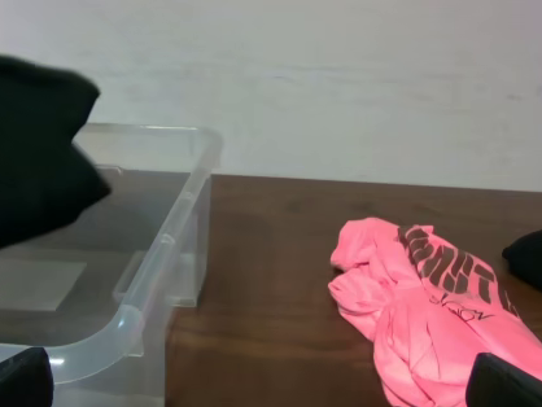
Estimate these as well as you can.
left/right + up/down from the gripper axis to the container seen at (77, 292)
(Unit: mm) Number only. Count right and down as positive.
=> -162, 130
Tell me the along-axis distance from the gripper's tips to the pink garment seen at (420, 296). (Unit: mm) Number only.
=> 203
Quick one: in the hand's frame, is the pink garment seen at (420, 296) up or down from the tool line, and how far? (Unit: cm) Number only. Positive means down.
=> 10.8
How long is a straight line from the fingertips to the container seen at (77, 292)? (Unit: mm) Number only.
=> 317
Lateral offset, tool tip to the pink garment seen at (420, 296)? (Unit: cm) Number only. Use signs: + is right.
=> 12.3
